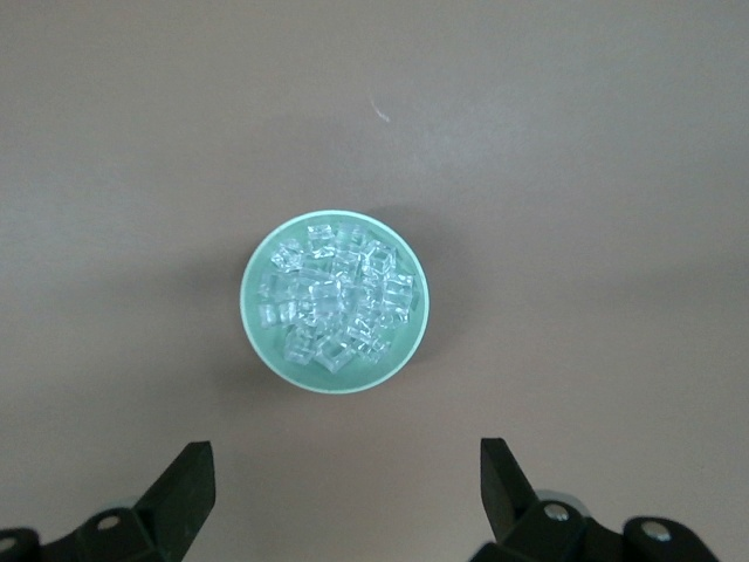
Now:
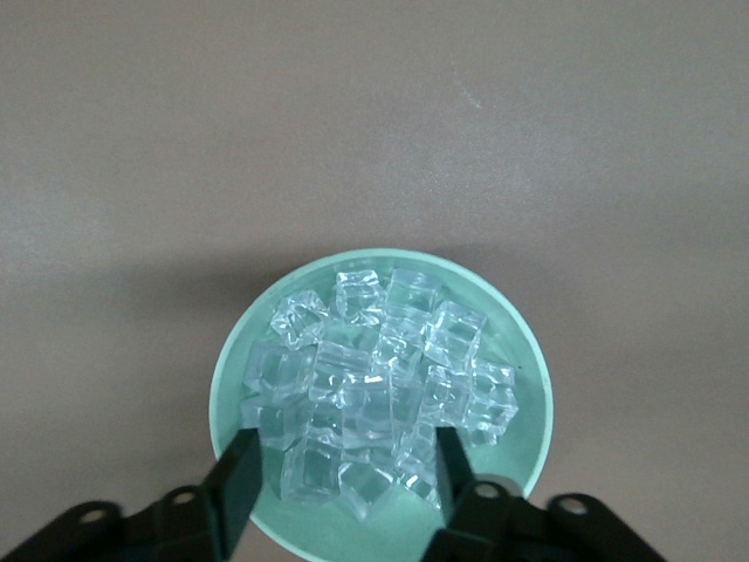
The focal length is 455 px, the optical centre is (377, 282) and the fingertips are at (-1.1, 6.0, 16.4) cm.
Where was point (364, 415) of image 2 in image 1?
[325, 304]
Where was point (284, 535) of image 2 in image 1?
[293, 378]
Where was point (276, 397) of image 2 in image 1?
[277, 300]
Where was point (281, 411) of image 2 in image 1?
[280, 307]
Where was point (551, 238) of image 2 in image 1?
[439, 198]
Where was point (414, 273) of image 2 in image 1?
[352, 224]
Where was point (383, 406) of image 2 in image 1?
[334, 298]
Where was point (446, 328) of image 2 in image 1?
[373, 255]
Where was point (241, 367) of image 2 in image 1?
[256, 283]
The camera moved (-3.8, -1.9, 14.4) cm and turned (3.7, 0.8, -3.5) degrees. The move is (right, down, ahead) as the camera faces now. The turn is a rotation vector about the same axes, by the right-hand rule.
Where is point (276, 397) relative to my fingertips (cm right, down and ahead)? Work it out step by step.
In image 1: (277, 300)
Lens distortion: small
Corrected for the turn = (277, 300) rotated by (-3.7, -0.8, 3.5) degrees = (268, 323)
Shift in y = 323 - 397 = -74 px
Pixels from centre = 323 - 282 = 41 px
Depth = (focal length × move down - pixels from centre × move ahead) / shift = (455 × (-1.9) - 41 × 14.4) / (-74) = (-864.5 - 590.4) / (-74) = -1454.9 / (-74) = 19.7 cm
Right of the camera = (x - centre x) × depth / focal length = (276 - 377) × 19.7 / 455 = -4.4 cm
Down from the camera = (y - centre y) × depth / focal length = (397 - 282) × 19.7 / 455 = 5.0 cm
From the fingertips = (right, down, depth) - fingertips = (-4.4, 5.0, 19.7) - (-1.1, 6.0, 16.4) = (-3.3, -1.0, 3.3) cm
Between the fingers? no
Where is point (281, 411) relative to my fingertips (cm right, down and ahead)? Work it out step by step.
In image 1: (280, 307)
Lens distortion: small
Corrected for the turn = (280, 307) rotated by (-3.7, -0.8, 3.5) degrees = (271, 330)
Shift in y = 330 - 411 = -81 px
Pixels from centre = 330 - 282 = 48 px
Depth = (focal length × move down - pixels from centre × move ahead) / shift = (455 × (-1.9) - 48 × 14.4) / (-81) = (-864.5 - 691.2) / (-81) = -1555.7 / (-81) = 19.2 cm
Right of the camera = (x - centre x) × depth / focal length = (281 - 377) × 19.2 / 455 = -4.1 cm
Down from the camera = (y - centre y) × depth / focal length = (411 - 282) × 19.2 / 455 = 5.4 cm
From the fingertips = (right, down, depth) - fingertips = (-4.1, 5.4, 19.2) - (-1.1, 6.0, 16.4) = (-3.0, -0.6, 2.8) cm
Between the fingers? no
